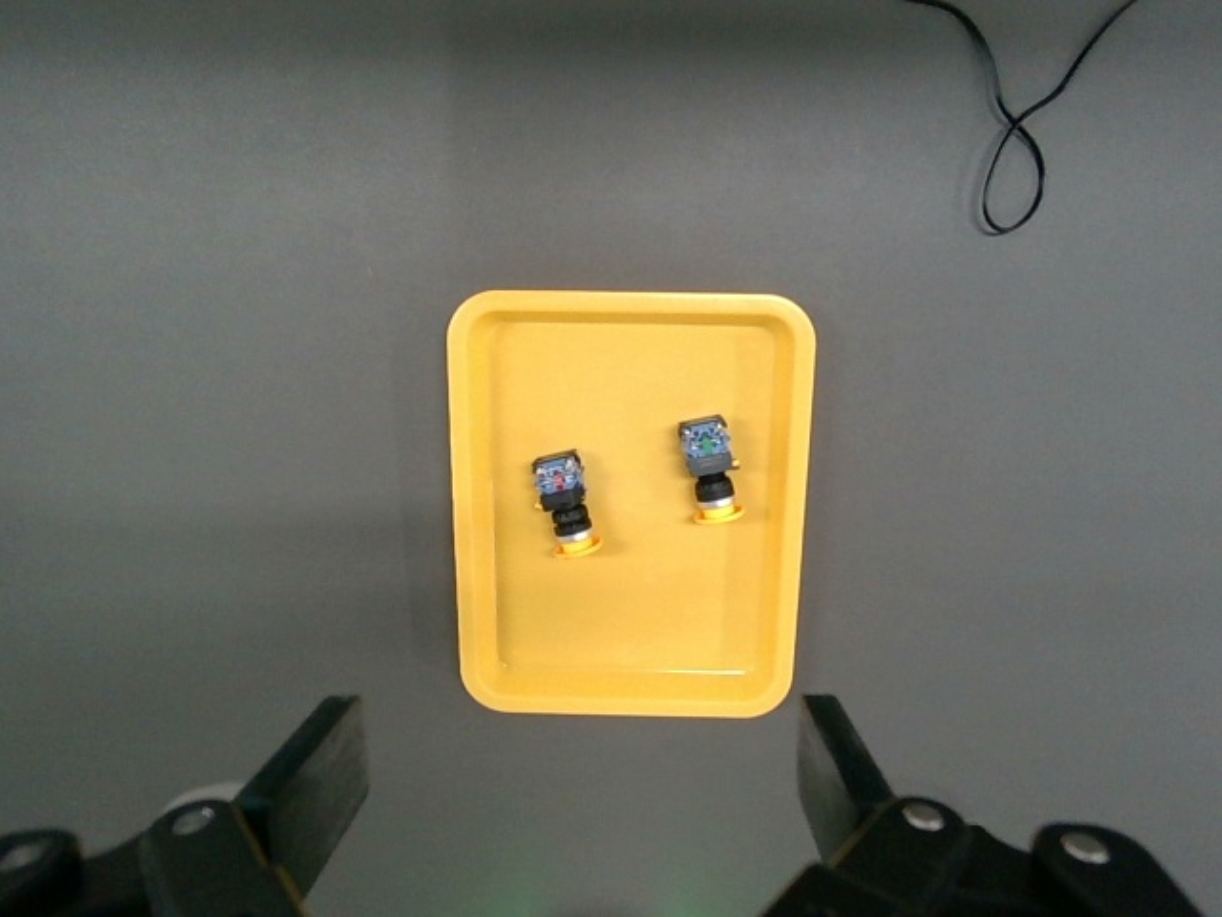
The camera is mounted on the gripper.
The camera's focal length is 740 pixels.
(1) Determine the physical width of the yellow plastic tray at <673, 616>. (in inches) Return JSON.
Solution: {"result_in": 10.3}
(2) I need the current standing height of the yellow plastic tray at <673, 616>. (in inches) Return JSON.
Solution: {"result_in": 1.1}
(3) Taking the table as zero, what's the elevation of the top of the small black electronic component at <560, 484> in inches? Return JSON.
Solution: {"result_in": 1.3}
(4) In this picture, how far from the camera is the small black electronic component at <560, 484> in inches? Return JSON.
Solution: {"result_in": 21.7}
